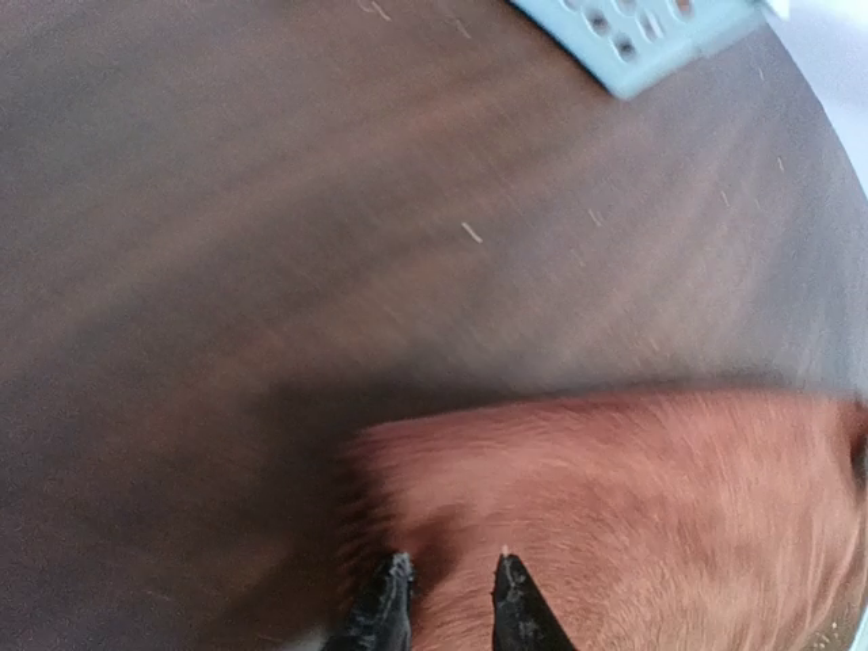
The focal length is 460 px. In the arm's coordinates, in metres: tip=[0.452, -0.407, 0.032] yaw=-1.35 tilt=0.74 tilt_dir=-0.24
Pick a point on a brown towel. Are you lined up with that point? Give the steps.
Brown towel: pixel (688, 521)
Spot straight below the gripper: (429, 561)
Gap right in the image: about 0.100 m
Gap up in the image: about -0.002 m
Image right, in the arm's axes = (cos(yaw), sin(yaw)) = (cos(-1.35), sin(-1.35)) = (0.219, -0.976)
Image up, in the arm's axes = (-sin(yaw), cos(yaw)) = (0.976, 0.219)
Move = gap right * image right + gap up * image up = 0.100 * (0.219, -0.976) + (-0.002) * (0.976, 0.219) = (0.020, -0.098) m
New position = tip + move = (0.452, -0.407) + (0.020, -0.098) = (0.472, -0.505) m
Distance to move = sqrt(0.020^2 + (-0.098)^2) = 0.100 m
Lined up (within 0.02 m)? 0.100 >= 0.02, so no
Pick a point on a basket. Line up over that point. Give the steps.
Basket: pixel (631, 41)
Spot straight below the gripper: (429, 561)
Gap right in the image: about 0.065 m
Gap up in the image: about 0.171 m
Image right, in the arm's axes = (cos(yaw), sin(yaw)) = (cos(-1.35), sin(-1.35)) = (0.219, -0.976)
Image up, in the arm's axes = (-sin(yaw), cos(yaw)) = (0.976, 0.219)
Move = gap right * image right + gap up * image up = 0.065 * (0.219, -0.976) + 0.171 * (0.976, 0.219) = (0.181, -0.026) m
New position = tip + move = (0.452, -0.407) + (0.181, -0.026) = (0.633, -0.433) m
Distance to move = sqrt(0.181^2 + (-0.026)^2) = 0.183 m
Lined up before the move (within 0.02 m)? 0.183 >= 0.02, so no
